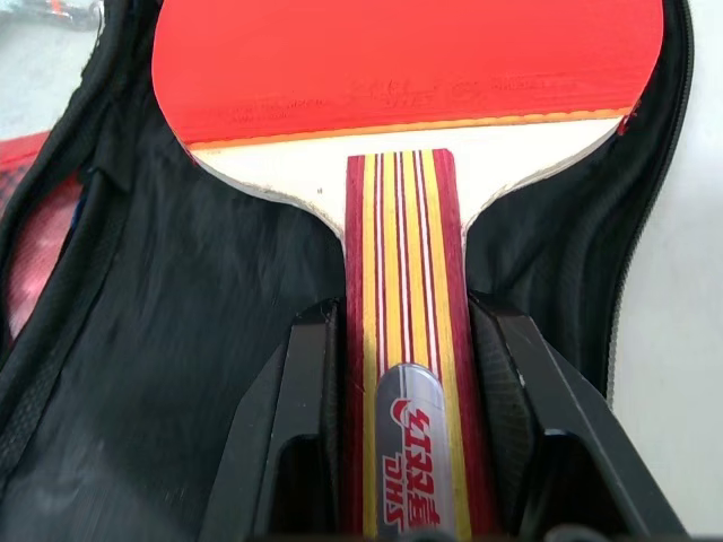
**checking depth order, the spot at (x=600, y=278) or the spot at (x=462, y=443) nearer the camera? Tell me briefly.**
It looks like the spot at (x=462, y=443) is nearer.

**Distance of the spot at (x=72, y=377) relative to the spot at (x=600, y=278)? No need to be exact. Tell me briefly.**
approx 14 cm

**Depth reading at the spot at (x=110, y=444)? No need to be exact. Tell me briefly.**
Estimated at 11 cm.

